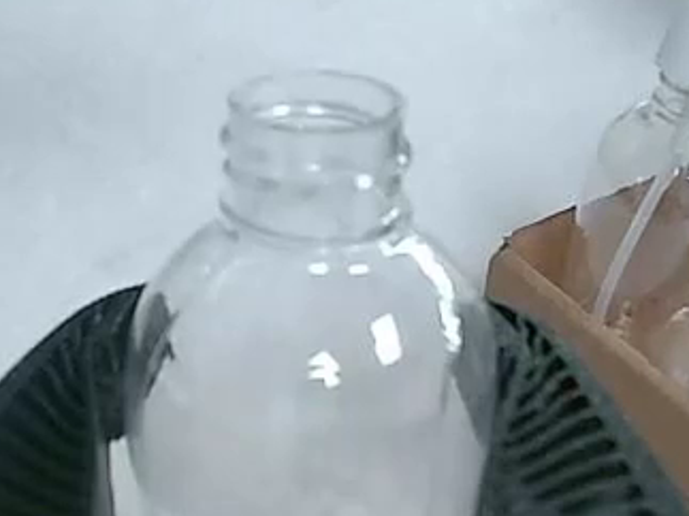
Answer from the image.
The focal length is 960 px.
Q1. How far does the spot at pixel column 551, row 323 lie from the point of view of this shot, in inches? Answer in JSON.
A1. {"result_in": 9.4}

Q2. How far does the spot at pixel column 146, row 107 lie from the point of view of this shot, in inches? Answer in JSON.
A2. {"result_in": 16.4}

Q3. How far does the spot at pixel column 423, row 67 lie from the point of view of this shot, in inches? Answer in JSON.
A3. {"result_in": 17.6}

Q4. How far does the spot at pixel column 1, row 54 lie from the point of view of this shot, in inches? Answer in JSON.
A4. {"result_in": 17.8}

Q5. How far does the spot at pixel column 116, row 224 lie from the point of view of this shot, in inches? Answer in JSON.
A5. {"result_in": 13.8}

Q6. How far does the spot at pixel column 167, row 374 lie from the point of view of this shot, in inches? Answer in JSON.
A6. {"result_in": 4.4}

